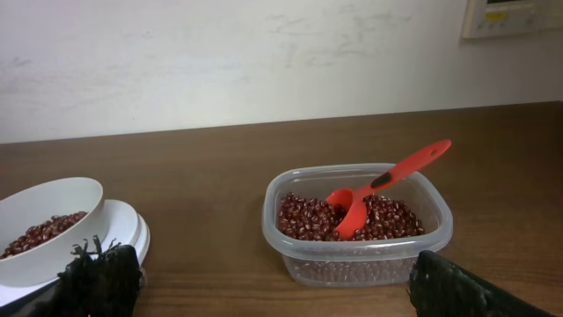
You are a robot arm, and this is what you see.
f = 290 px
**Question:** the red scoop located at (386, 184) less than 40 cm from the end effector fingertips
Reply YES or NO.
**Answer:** YES

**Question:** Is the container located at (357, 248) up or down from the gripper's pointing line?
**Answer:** down

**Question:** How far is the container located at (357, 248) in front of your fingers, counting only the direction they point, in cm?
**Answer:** 9.8 cm

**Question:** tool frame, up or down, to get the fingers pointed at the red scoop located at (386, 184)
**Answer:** down

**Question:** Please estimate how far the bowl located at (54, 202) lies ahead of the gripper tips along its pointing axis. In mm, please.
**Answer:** 198 mm

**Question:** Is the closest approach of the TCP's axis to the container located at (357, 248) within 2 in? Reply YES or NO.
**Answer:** NO

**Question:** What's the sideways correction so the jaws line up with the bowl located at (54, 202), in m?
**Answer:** 0.257 m left

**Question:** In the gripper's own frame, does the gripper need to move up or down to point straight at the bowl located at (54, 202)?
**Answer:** down

